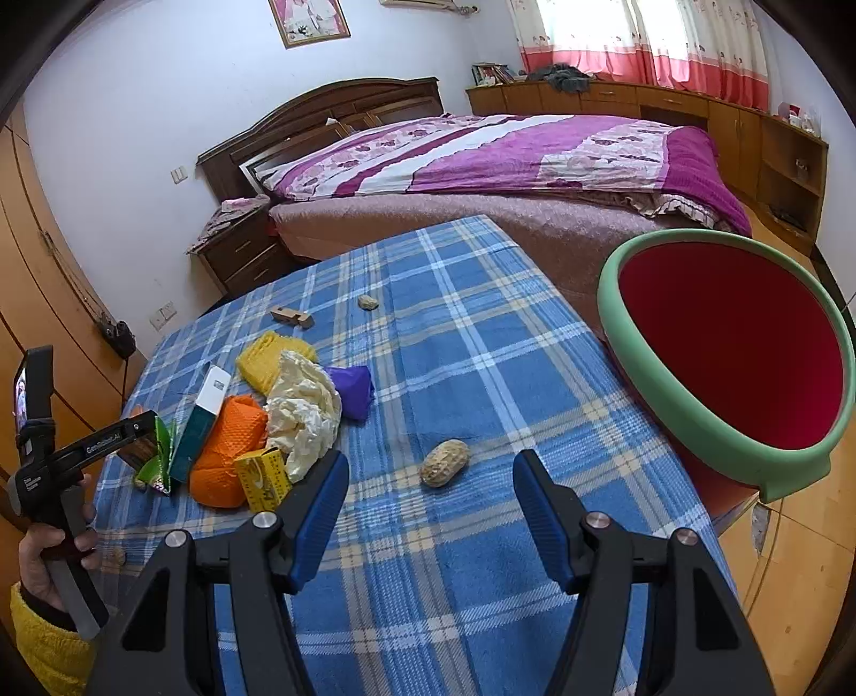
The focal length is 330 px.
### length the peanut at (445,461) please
Approx. 31 mm.

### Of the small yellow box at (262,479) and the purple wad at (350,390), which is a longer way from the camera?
The purple wad.

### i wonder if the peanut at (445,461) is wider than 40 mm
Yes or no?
No.

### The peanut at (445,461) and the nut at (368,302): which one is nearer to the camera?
The peanut.

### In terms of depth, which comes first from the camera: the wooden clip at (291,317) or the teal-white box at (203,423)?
The teal-white box.

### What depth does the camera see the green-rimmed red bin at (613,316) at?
Approx. 180 mm.

